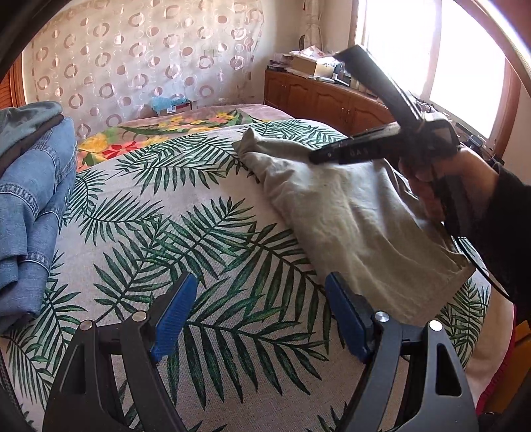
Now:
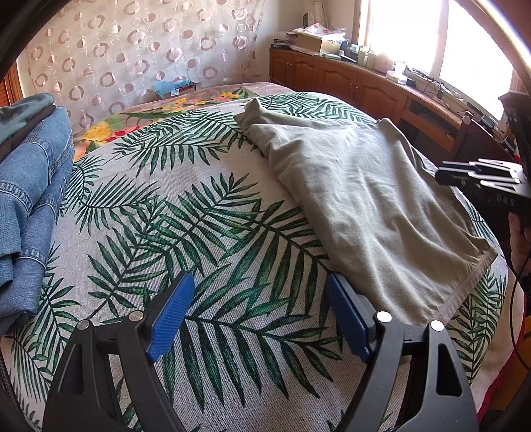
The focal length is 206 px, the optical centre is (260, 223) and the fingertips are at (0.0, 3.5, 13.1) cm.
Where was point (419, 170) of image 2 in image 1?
[401, 193]
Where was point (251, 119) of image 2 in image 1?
[247, 146]
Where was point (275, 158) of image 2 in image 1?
[270, 185]
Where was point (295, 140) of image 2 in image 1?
[288, 169]
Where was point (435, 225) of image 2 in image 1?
[413, 243]
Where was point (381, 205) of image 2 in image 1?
[363, 227]
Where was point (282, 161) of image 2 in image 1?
[276, 188]
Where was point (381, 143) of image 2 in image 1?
[366, 171]
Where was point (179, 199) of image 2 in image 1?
[182, 219]
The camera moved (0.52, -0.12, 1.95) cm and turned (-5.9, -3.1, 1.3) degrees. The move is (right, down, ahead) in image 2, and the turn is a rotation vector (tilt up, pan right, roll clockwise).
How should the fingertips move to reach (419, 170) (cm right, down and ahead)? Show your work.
Match in image 1: (401, 193)
Lens distortion: too large to triangulate
Estimated depth ≈ 18.6 cm
Right of the camera ≈ 19.1 cm
Down from the camera ≈ -6.4 cm
From the fingertips = (right, down, depth) - fingertips = (19.1, -6.4, 18.6) - (0.0, 3.5, 13.1) = (19.1, -9.9, 5.5) cm
If I closed now, would that point be between the fingertips? no
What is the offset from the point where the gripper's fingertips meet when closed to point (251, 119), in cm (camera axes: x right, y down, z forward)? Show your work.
Match in image 1: (247, 146)
Lens distortion: small
Without the rotation = (247, 146) rotated by (5.9, 3.1, -1.3) degrees = (256, 121)
Shift in x = 256 - 251 = 5 px, too small to triangulate
Estimated depth ≈ 19.7 cm
Right of the camera ≈ -0.9 cm
Down from the camera ≈ -11.0 cm
From the fingertips = (right, down, depth) - fingertips = (-0.9, -11.0, 19.7) - (0.0, 3.5, 13.1) = (-0.9, -14.5, 6.6) cm
If I closed now, would that point be between the fingertips? no
